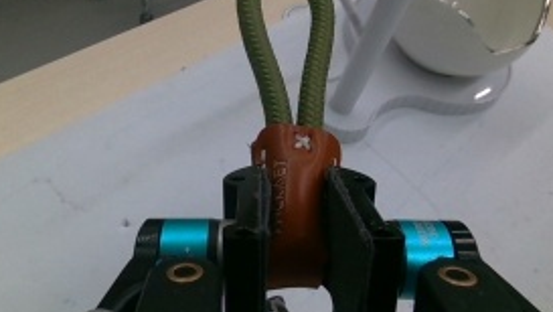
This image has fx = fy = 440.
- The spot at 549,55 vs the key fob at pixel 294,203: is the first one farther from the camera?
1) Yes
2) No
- 1
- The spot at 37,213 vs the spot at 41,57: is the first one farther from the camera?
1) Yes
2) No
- 2
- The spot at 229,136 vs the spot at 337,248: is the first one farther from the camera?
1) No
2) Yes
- 2
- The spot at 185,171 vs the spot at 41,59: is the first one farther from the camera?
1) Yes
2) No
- 2
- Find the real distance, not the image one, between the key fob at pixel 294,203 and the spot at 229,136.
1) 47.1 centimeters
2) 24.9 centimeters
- 2
